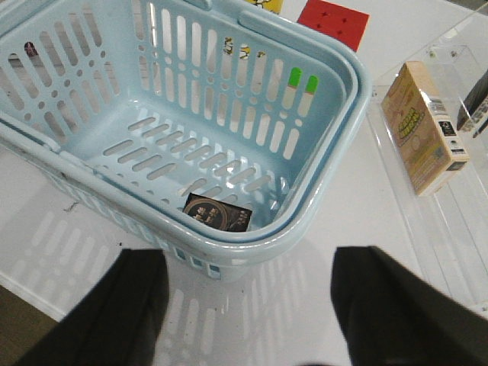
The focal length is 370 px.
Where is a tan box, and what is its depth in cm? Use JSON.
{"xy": [432, 152], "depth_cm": 43.6}
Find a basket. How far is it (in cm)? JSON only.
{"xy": [142, 103], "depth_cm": 51.2}
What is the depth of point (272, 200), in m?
0.452
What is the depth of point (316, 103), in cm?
37.4
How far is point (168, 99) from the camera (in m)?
0.494
